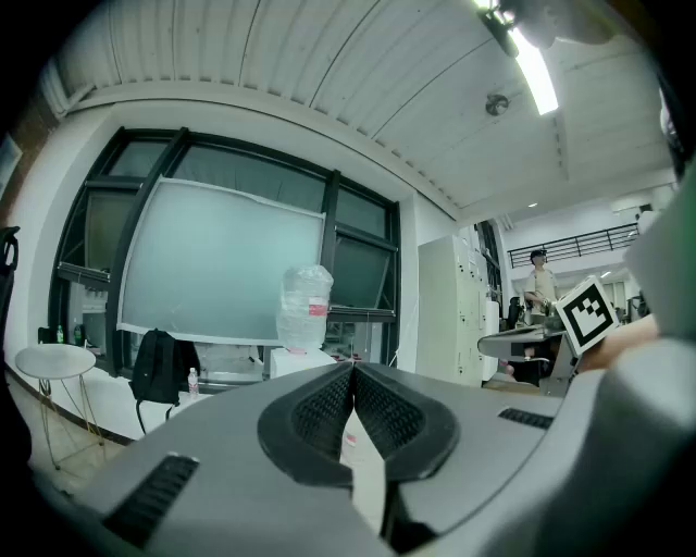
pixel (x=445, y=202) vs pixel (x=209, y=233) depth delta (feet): 4
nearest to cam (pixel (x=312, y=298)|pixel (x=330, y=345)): pixel (x=312, y=298)
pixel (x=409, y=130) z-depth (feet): 4
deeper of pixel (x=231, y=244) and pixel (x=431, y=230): pixel (x=431, y=230)
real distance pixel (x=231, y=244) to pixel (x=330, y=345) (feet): 4
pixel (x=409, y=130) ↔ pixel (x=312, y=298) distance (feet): 6
